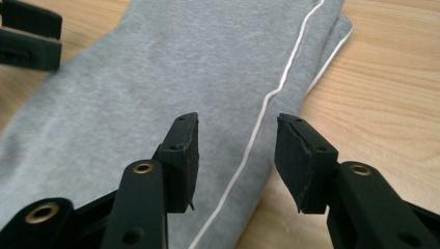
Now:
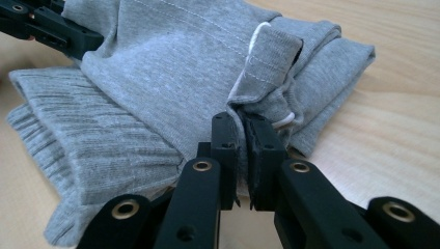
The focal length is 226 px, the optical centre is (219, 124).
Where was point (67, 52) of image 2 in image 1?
moved
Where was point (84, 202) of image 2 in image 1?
out of view
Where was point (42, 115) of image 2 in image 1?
out of view
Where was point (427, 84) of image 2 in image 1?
hidden
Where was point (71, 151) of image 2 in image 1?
out of view
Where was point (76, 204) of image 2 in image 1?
out of view
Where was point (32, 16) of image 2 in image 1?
out of view
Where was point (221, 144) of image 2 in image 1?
on the gripper
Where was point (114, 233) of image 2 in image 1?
on the gripper
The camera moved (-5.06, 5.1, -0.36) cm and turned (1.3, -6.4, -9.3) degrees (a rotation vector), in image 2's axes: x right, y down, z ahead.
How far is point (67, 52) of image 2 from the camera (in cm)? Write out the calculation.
Same point in image 1: it moved, so can't triangulate
Estimated depth ≈ 16.0 cm
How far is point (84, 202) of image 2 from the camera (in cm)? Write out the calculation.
Same point in image 1: out of view, so can't triangulate
Estimated depth ≈ 9.6 cm
